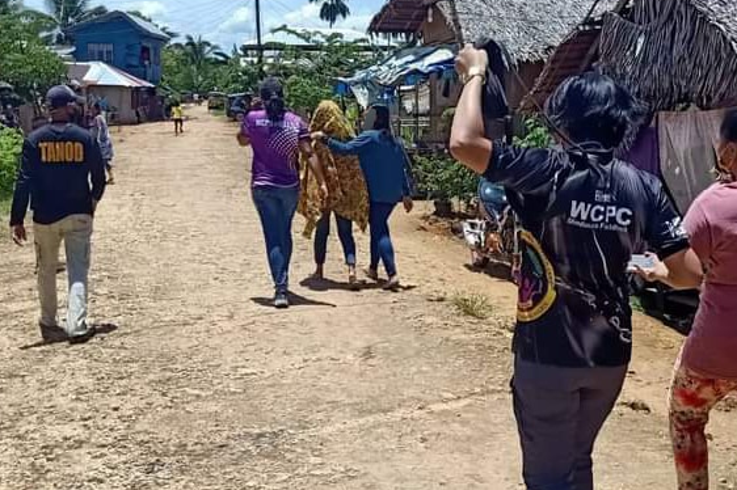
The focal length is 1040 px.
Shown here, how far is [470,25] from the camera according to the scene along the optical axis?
1956 cm

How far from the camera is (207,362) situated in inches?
257

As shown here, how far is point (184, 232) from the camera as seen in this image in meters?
12.5

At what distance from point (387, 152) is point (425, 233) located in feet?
19.1

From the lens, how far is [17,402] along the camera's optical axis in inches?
229

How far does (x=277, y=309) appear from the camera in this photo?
7916mm

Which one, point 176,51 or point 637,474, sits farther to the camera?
point 176,51

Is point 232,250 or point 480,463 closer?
point 480,463

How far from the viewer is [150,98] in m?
52.4

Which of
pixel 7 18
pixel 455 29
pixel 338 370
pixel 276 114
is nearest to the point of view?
pixel 338 370

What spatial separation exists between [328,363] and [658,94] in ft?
17.4

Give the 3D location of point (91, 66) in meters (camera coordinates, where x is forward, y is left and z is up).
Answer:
(46.38, 12.25, 7.92)

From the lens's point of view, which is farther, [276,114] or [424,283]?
[424,283]

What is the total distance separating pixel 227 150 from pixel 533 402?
83.6 ft

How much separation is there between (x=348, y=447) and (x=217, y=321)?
2825mm

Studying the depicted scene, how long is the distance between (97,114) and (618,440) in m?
12.5

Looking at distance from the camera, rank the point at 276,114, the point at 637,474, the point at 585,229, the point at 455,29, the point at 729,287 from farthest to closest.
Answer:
1. the point at 455,29
2. the point at 276,114
3. the point at 637,474
4. the point at 729,287
5. the point at 585,229

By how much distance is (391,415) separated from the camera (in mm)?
5447

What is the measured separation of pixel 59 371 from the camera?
252 inches

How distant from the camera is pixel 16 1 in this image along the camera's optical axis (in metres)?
44.3

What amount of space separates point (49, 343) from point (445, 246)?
6.97m

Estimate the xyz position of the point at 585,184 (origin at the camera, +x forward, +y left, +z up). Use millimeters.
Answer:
(2861, -603, 169)

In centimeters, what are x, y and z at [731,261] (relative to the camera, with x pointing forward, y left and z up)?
(343, -121, -6)
